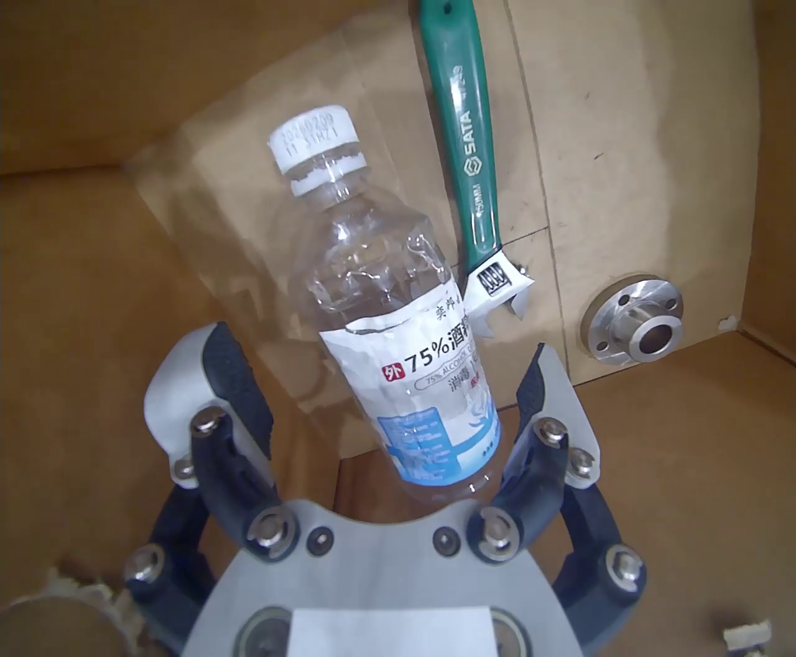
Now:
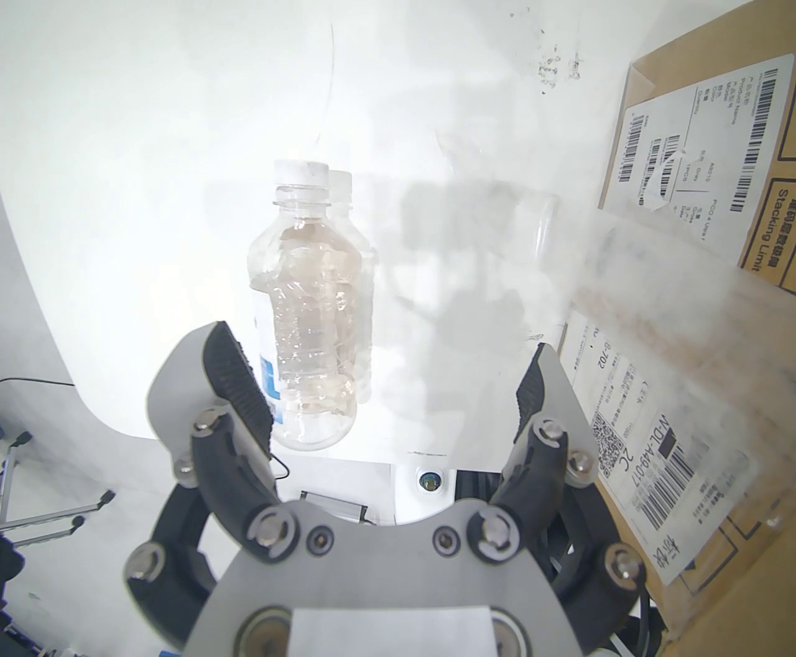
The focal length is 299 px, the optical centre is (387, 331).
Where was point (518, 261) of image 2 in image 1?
hidden
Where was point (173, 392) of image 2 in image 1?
moved
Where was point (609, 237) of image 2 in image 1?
hidden
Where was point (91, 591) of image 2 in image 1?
hidden
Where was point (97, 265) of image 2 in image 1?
out of view
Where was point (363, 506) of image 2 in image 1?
hidden
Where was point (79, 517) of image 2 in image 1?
hidden
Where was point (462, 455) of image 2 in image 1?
hidden
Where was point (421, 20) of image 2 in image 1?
out of view
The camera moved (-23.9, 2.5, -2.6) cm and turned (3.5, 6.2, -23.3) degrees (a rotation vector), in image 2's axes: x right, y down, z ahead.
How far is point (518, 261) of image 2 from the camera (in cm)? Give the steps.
Same point in image 1: hidden, so can't triangulate
Estimated depth ~ 20.4 cm
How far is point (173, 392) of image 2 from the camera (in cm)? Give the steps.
Same point in image 1: it moved, so can't triangulate
Estimated depth ~ 8.5 cm
